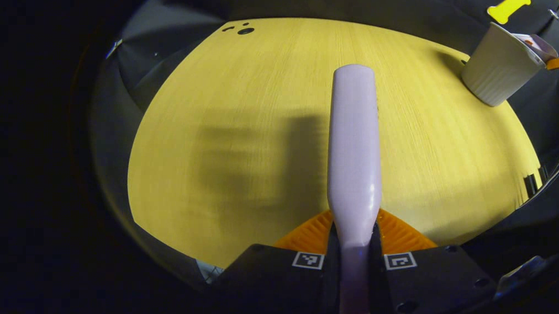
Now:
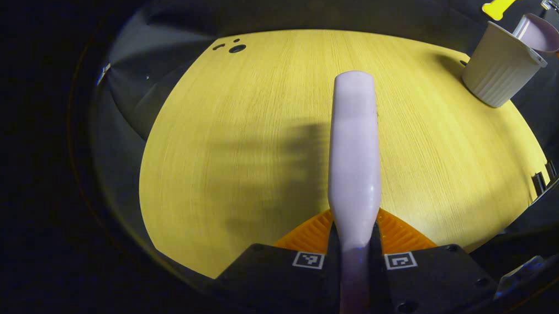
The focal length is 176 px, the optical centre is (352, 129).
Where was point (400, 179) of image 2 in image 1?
[392, 169]
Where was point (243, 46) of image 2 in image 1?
[252, 29]
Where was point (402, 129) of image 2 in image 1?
[398, 121]
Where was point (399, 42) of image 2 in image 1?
[403, 38]
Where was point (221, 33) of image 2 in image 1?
[232, 16]
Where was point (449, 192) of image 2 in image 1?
[440, 186]
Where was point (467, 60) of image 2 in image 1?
[466, 59]
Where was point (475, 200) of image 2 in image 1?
[467, 196]
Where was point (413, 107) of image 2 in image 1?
[411, 101]
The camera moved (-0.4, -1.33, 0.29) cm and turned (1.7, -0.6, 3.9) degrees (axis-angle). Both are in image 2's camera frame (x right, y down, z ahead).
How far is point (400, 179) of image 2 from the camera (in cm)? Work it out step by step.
Match in image 1: (392, 169)
Lens distortion: too large to triangulate
Estimated depth ≈ 23.1 cm
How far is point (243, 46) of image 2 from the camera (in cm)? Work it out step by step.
Match in image 1: (252, 29)
Lens distortion: too large to triangulate
Estimated depth ≈ 40.0 cm
